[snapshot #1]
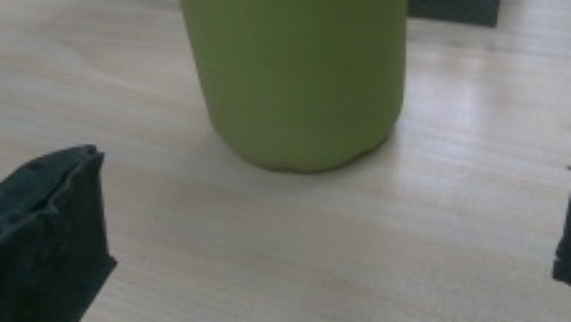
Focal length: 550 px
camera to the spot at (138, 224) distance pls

177 mm

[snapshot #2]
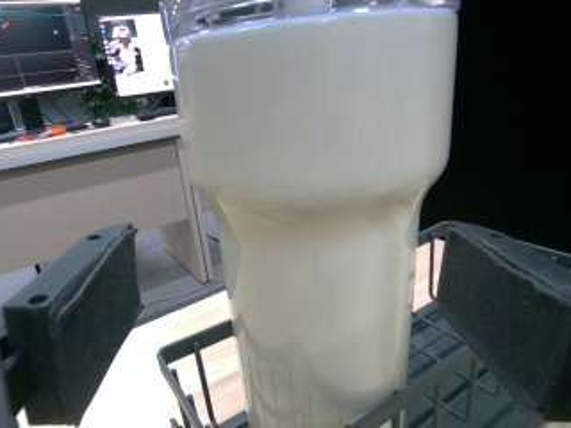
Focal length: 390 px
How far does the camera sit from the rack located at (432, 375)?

165 mm

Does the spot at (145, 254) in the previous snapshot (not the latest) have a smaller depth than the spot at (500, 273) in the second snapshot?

No

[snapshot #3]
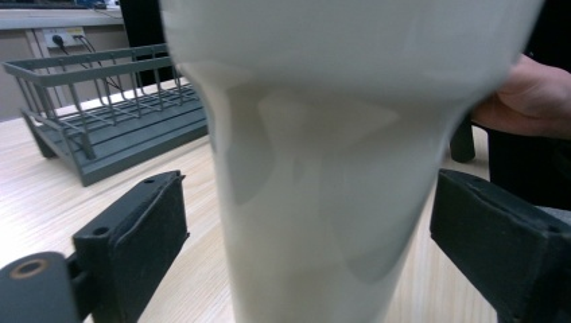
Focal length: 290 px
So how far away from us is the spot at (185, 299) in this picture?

170 mm

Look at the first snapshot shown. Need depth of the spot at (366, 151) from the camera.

186 mm

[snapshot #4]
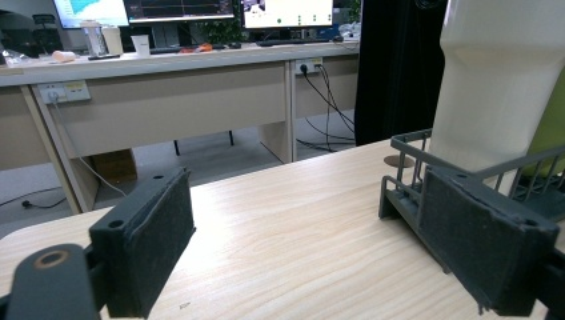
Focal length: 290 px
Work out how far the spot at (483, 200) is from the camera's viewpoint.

72 mm

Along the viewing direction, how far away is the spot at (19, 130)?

1225 mm

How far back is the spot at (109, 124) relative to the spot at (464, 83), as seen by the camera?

1134 mm

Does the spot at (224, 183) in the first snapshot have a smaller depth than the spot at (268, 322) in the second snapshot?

No

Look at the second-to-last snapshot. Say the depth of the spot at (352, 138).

65 mm

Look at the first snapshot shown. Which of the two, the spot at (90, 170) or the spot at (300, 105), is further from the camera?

The spot at (300, 105)

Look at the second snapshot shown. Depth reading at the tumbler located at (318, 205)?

113 mm

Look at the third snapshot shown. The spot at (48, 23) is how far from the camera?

1303 mm

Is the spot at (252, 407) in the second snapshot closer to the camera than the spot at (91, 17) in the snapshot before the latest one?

Yes

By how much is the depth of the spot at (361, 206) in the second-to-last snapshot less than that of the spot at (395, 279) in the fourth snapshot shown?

183 mm

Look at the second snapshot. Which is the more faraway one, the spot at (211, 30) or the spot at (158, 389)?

The spot at (158, 389)

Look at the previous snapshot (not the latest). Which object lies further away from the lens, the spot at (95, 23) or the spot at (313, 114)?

The spot at (95, 23)

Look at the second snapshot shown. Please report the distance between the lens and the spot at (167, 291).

1737 mm

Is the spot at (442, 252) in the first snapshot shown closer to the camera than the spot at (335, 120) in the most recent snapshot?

Yes

